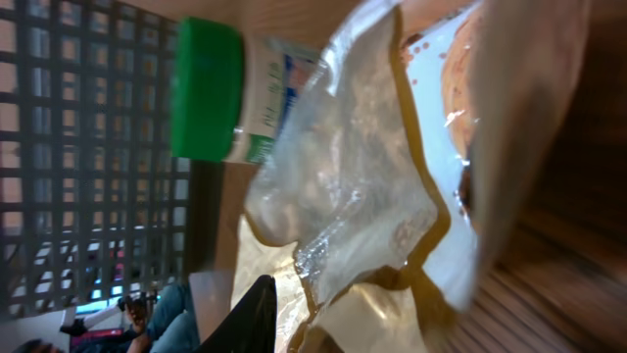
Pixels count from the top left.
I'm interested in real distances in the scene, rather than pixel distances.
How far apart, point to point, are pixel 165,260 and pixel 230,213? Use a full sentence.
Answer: Pixel 230,213 lies at a distance from pixel 165,260 of about 121 millimeters.
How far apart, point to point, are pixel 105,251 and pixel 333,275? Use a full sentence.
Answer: Pixel 333,275 lies at a distance from pixel 105,251 of about 333 millimeters.
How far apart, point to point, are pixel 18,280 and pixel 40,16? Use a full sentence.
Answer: Pixel 40,16 lies at a distance from pixel 18,280 of about 269 millimeters.
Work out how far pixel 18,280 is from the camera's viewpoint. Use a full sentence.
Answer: From the lens, pixel 18,280 is about 334 millimeters away.
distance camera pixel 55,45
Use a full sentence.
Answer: The camera sees pixel 55,45 at a depth of 298 millimeters.
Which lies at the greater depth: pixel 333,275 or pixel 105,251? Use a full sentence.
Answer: Between pixel 333,275 and pixel 105,251, the greater distance from the camera belongs to pixel 105,251.
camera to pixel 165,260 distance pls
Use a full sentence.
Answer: The distance from the camera to pixel 165,260 is 409 millimeters.
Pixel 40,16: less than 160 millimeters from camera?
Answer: no
